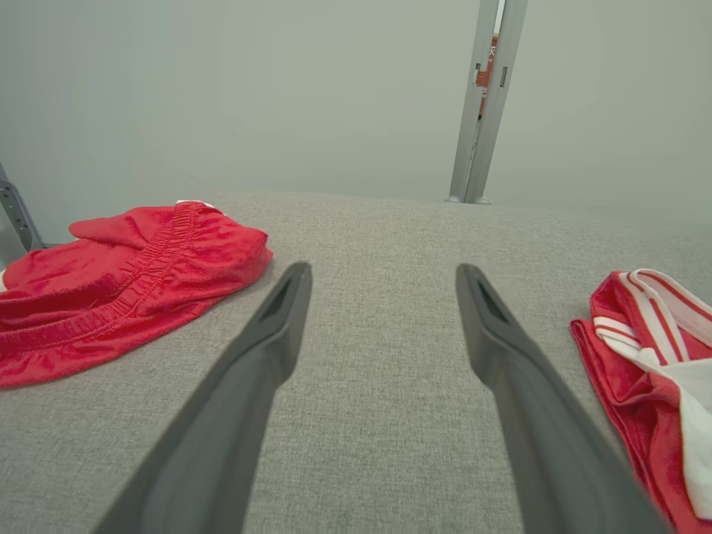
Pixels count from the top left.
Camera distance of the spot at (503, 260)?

Roughly 32.6cm

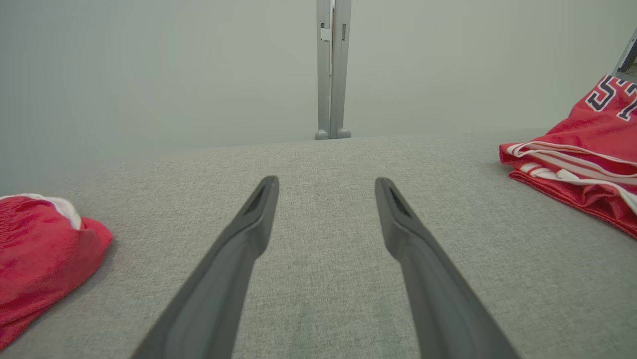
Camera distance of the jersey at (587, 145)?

Roughly 22.6cm

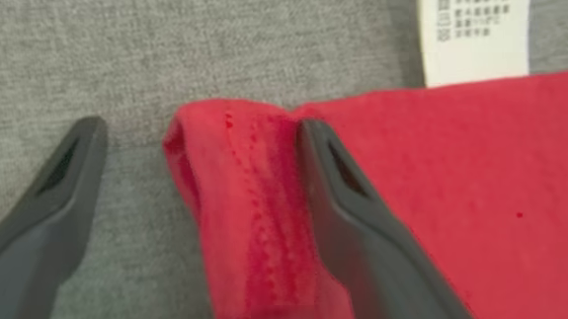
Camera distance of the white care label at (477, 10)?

Roughly 11.5cm

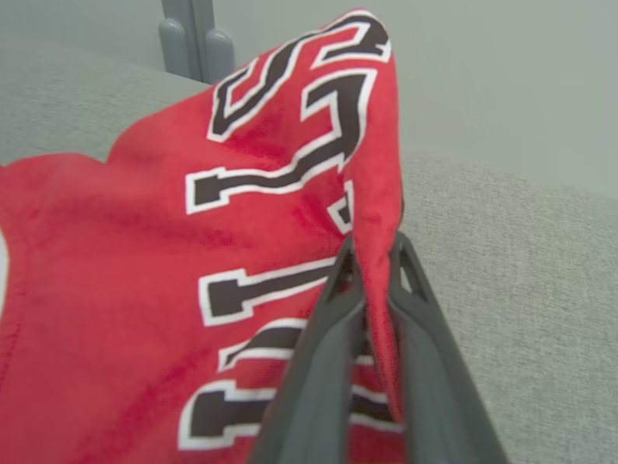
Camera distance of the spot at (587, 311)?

Roughly 18.3cm

